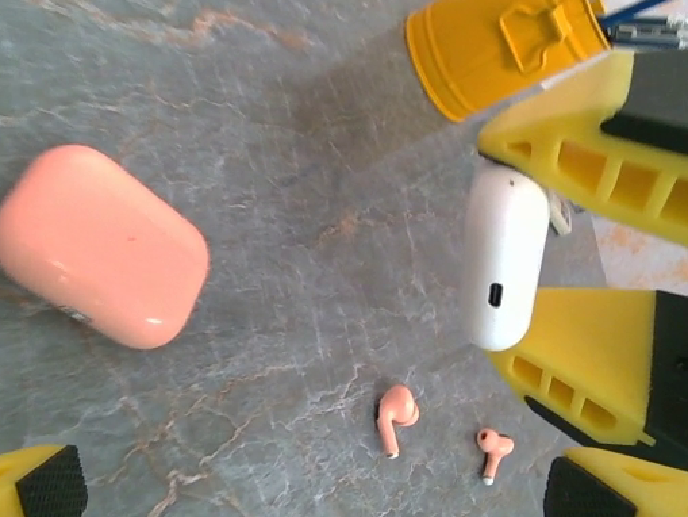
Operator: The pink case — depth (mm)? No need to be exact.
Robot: approximately 143 mm
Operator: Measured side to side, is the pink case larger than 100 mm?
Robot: nope
